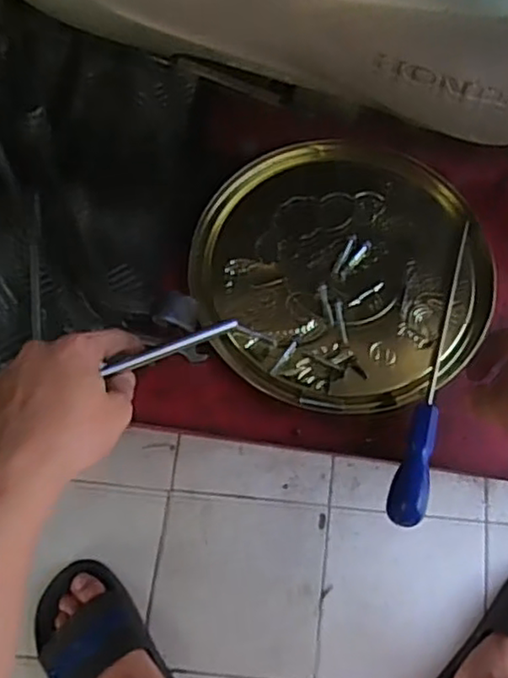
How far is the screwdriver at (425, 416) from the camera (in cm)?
54.4
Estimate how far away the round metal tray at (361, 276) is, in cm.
58.4
